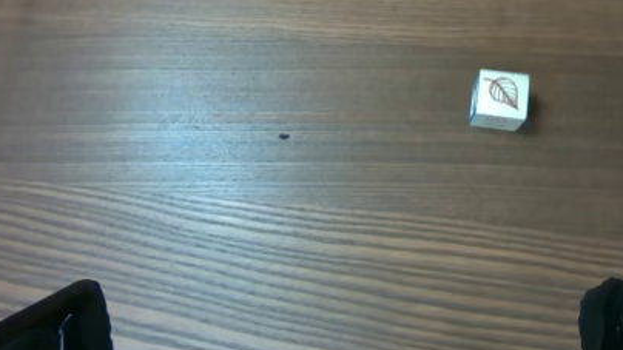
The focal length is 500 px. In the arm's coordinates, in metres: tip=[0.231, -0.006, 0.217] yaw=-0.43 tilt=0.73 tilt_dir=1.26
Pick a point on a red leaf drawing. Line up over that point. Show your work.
Red leaf drawing: pixel (501, 87)
Spot straight below the gripper: (390, 278)
Error right in the image ≈ 0.070 m
Error up in the image ≈ 0.114 m
Image right, in the arm's axes = (cos(yaw), sin(yaw)) = (cos(-0.43), sin(-0.43)) = (0.909, -0.417)
Image up, in the arm's axes = (-sin(yaw), cos(yaw)) = (0.417, 0.909)
Move = error right × image right + error up × image up = 0.070 × (0.909, -0.417) + 0.114 × (0.417, 0.909) = (0.111, 0.074) m
Goal = tip + move = (0.231, -0.006) + (0.111, 0.074) = (0.342, 0.068) m
Length of the move = √(0.111² + 0.074²) = 0.133 m
Lined up already (within 0.02 m)? 0.133 ≥ 0.02, so no
